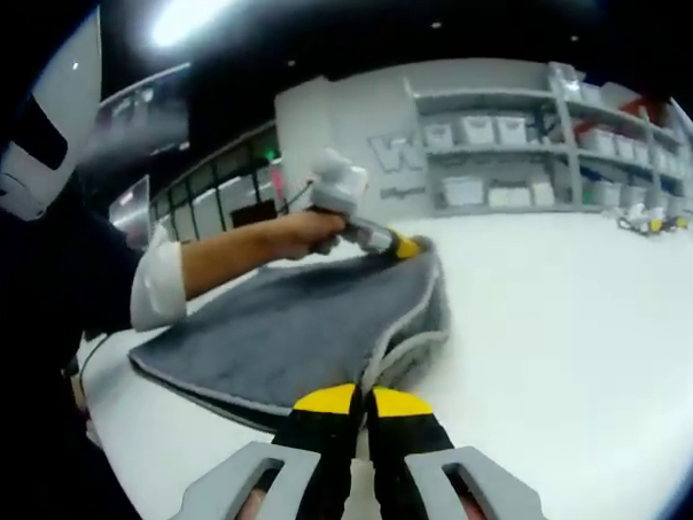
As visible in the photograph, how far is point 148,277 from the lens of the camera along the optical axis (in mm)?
219

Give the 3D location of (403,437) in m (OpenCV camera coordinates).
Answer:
(0.018, 0.058, 0.063)

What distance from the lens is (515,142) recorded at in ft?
5.13

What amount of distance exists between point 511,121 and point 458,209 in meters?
1.02

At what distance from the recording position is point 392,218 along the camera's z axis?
2.80m

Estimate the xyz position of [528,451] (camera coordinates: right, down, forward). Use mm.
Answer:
(92, 96, 67)

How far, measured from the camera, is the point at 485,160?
2222 mm

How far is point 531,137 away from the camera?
6.168ft

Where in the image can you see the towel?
(306, 328)

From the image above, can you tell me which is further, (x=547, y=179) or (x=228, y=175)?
(x=228, y=175)

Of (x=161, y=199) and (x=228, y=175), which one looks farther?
(x=161, y=199)

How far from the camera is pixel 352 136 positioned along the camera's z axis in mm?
2692

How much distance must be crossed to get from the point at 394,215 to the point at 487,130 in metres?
1.45

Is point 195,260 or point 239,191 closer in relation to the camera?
point 195,260

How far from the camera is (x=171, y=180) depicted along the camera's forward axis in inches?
165.39

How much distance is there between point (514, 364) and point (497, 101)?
2675 millimetres

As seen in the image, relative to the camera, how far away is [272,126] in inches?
128.91

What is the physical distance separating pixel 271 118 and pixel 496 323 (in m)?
3.87
